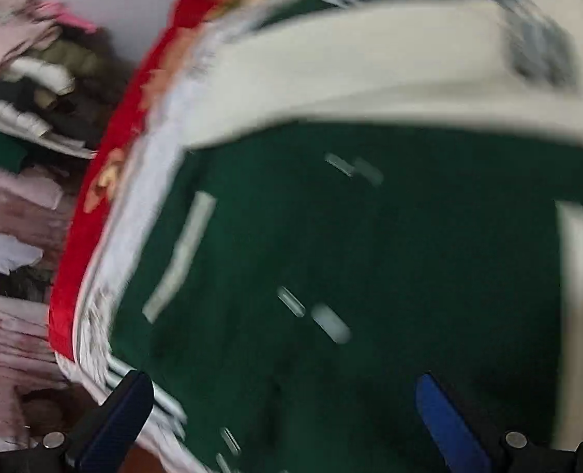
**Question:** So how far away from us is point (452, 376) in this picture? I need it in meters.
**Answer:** 0.163 m

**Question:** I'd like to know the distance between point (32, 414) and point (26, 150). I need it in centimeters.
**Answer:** 151.0 cm

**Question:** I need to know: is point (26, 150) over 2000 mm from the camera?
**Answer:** no

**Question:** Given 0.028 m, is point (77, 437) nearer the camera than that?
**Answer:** no

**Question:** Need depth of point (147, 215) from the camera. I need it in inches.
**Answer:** 19.7 in

